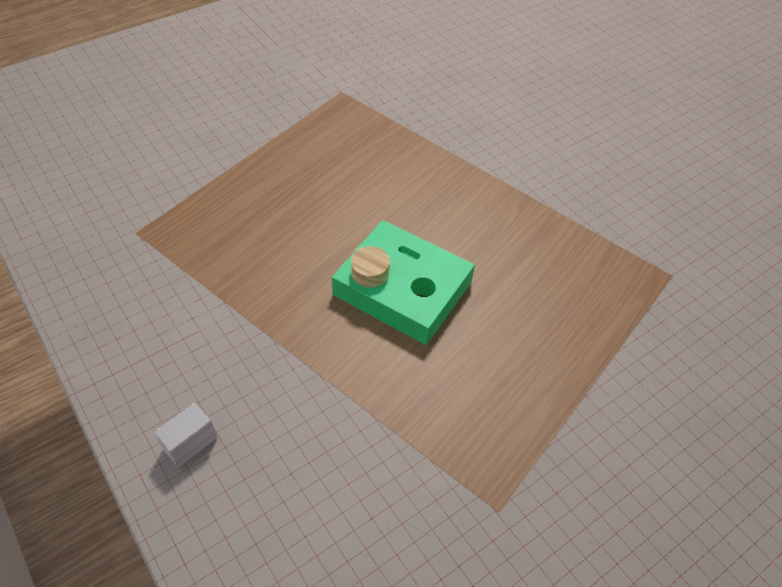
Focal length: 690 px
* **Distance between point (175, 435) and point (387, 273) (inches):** 9.0in
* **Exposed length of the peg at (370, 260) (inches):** 0.6in
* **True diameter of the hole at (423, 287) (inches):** 0.9in
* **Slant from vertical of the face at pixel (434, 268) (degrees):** 90°
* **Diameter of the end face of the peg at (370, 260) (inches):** 1.4in
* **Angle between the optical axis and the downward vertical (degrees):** 37°
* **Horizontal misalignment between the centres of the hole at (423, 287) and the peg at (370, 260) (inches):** 2.0in
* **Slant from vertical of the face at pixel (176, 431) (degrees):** 90°
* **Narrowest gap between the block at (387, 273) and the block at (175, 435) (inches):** 6.6in
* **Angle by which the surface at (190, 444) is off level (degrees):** 89°
